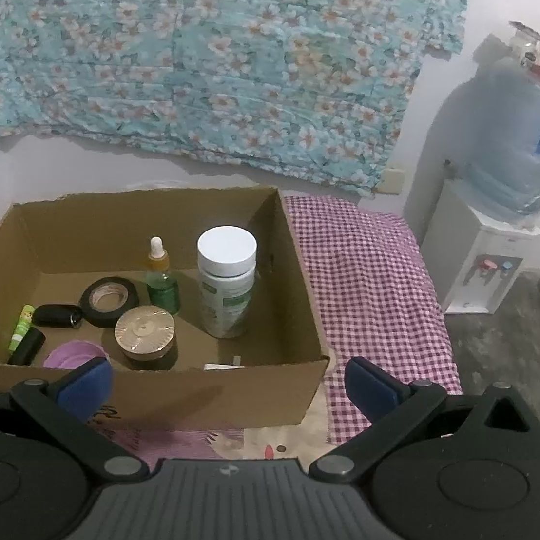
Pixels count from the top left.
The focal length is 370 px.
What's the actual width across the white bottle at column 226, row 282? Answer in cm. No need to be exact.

5 cm

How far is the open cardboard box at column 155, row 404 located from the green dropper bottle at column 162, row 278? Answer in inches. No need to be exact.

5 in

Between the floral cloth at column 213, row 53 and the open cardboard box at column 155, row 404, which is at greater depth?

The floral cloth

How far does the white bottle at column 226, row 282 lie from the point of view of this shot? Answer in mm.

301 mm

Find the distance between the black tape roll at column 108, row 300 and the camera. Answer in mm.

389 mm

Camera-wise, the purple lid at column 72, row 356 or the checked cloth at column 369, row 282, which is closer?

The purple lid

